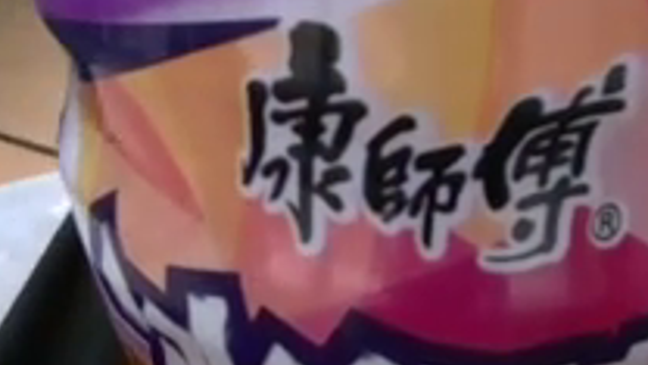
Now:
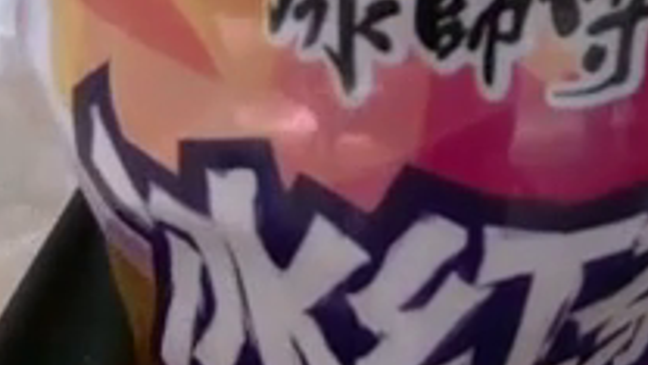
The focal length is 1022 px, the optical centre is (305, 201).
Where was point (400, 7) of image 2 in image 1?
moved
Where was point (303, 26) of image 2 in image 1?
moved
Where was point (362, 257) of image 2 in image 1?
moved
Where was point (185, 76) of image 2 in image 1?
moved
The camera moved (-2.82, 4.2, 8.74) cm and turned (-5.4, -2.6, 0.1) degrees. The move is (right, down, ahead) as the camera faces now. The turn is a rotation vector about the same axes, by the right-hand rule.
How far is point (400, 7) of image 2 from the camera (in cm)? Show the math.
Match in image 1: it moved, so can't triangulate
Depth by eye ≈ 5.8 cm
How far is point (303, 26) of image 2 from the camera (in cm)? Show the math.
Match in image 1: it moved, so can't triangulate
Depth by eye ≈ 6.0 cm
